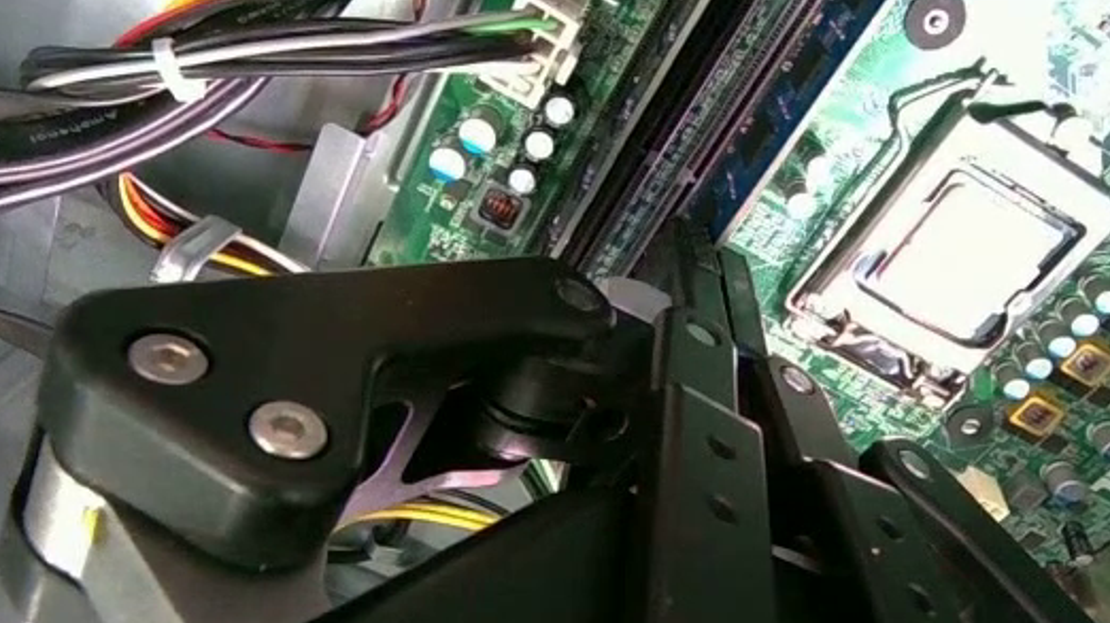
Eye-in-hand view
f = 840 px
1. Looking at this photo's reflection in a mirror, which side of the picture is the green motherboard at pixel [1062, 43] on, left or right?
Left
2. If the camera pans right, does the green motherboard at pixel [1062, 43] leave the frame earlier or later than whatever is at the centre right now?
Later
